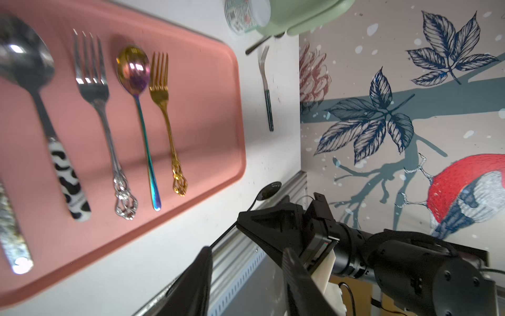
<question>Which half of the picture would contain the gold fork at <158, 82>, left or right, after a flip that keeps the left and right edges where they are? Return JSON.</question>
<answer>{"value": "left"}</answer>
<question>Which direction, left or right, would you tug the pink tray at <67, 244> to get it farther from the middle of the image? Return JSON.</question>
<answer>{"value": "left"}</answer>
